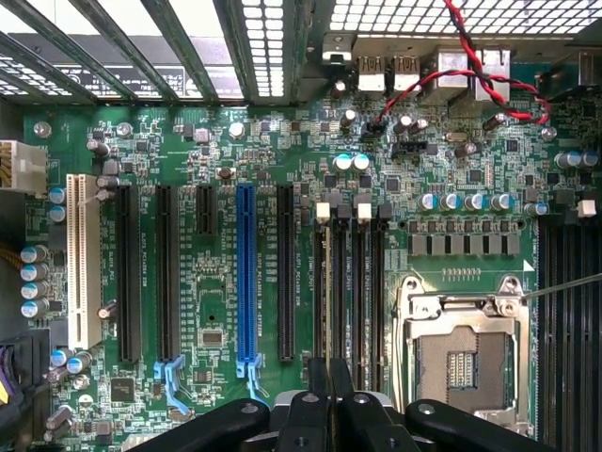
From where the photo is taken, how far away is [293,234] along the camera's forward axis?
196mm

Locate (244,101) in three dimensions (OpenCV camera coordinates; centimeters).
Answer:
(-2.9, -6.7, 19.1)

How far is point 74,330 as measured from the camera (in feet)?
0.59

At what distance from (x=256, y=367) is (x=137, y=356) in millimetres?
62

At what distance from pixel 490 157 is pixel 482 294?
75mm

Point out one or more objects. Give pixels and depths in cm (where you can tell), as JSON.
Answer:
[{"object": "red-black twisted wire", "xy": [471, 65]}, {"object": "CPU socket", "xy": [466, 348], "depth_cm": 20.1}]

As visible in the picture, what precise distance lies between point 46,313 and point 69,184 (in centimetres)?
7.0

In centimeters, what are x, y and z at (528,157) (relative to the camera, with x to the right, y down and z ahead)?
(12.6, -4.0, 20.3)

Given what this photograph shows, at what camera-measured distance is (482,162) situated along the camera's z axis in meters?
0.20

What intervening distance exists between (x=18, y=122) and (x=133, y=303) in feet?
0.36

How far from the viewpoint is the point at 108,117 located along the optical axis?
19.3 cm

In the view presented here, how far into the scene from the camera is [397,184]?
200 millimetres

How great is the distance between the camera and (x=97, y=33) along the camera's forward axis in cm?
19.8

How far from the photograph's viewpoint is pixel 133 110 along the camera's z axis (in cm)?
19.4

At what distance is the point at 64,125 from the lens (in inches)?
7.53
